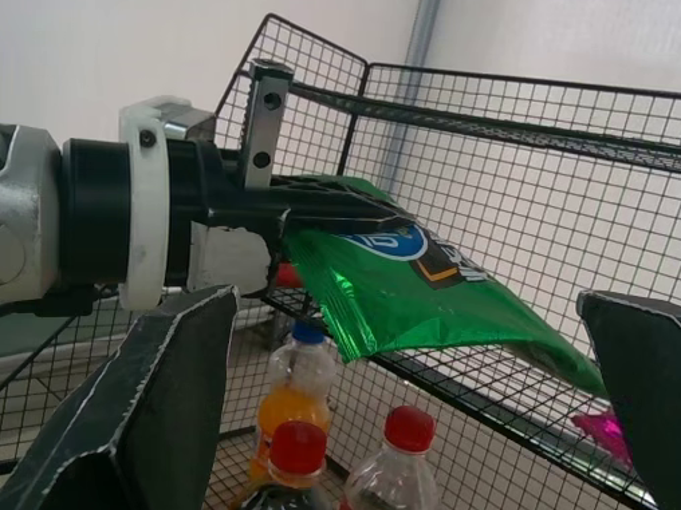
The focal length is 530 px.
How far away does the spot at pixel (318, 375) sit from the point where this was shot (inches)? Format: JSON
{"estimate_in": 17}

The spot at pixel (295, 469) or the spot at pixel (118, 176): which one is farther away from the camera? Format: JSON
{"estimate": "spot at pixel (295, 469)"}

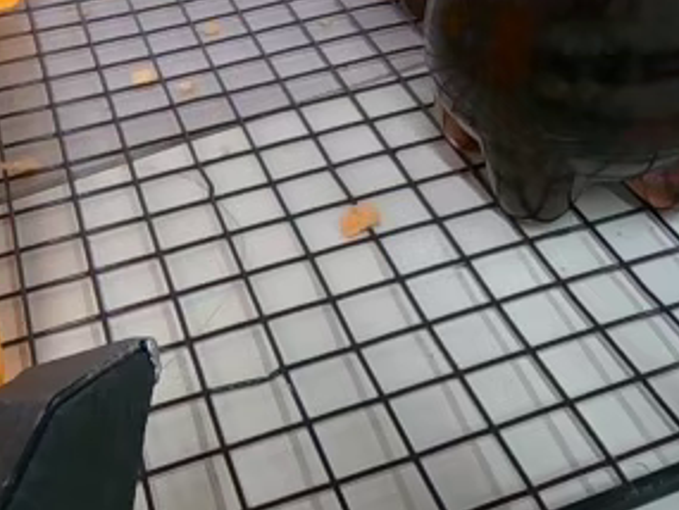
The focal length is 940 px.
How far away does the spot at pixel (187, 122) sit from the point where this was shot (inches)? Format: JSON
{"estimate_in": 9}

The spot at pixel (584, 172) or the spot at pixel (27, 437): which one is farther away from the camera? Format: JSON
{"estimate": "spot at pixel (584, 172)"}

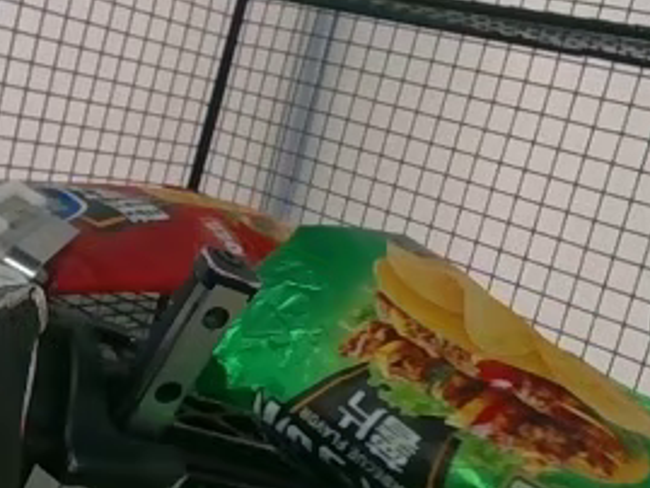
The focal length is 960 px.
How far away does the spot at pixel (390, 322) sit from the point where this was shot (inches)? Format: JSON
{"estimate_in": 10}

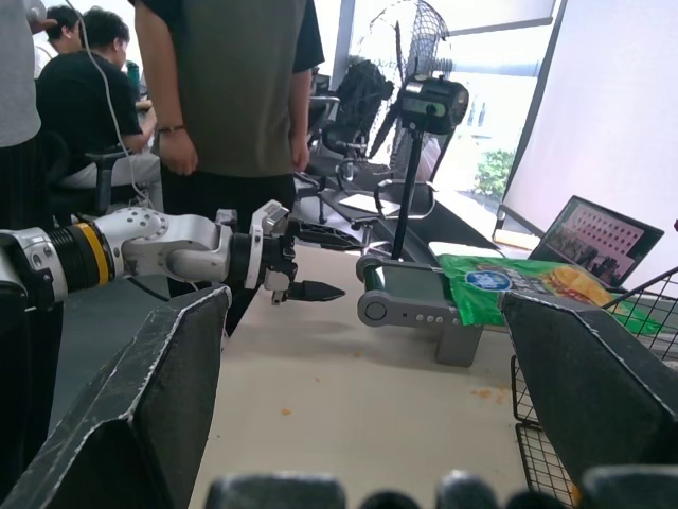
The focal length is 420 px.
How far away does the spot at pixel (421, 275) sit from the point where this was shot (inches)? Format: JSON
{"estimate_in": 20}

